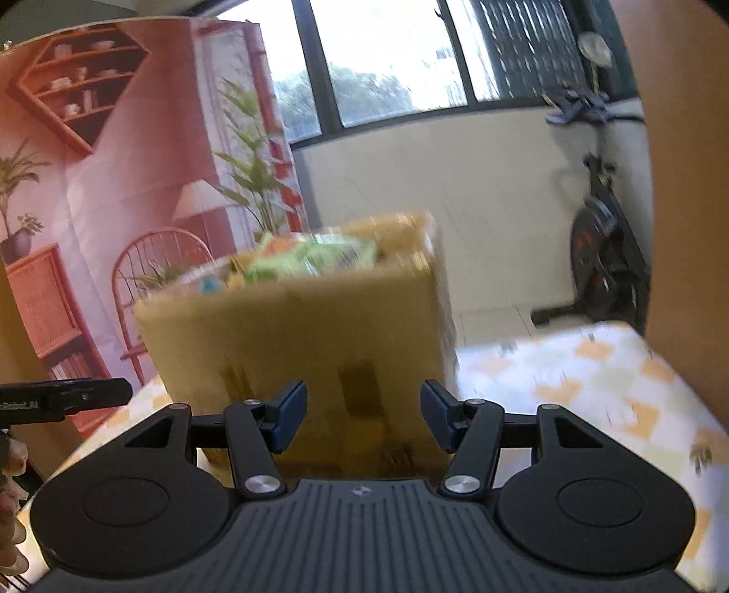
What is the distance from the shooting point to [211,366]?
0.273 metres

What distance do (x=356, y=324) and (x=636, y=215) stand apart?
4.935 feet

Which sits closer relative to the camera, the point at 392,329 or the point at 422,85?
the point at 392,329

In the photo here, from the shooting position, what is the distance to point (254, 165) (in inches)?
49.40

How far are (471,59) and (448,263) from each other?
1097 millimetres

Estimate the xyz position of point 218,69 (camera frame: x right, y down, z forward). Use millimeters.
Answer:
(-581, -948, 1054)

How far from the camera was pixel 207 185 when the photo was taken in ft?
3.661

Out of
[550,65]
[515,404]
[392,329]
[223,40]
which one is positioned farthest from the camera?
[550,65]

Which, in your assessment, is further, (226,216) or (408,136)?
(408,136)

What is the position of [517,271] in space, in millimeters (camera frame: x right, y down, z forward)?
(782, -152, 1566)

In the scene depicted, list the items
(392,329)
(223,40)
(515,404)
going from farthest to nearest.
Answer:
(223,40)
(515,404)
(392,329)

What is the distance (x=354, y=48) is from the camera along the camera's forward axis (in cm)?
143.3

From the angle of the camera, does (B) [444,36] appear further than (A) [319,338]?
Yes

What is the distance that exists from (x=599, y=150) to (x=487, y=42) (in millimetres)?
893

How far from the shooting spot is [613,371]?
345 mm

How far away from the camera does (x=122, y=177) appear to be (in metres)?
0.860

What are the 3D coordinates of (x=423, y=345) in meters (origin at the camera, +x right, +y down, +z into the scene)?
(0.041, 0.028, 0.221)

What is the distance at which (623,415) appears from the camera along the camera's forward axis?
0.901 ft

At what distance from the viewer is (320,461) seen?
0.292m

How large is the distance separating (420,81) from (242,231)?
115.7 cm

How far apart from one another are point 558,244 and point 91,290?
6.389ft

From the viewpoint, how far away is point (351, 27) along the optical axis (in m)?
1.381

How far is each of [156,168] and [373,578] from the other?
125.7 centimetres
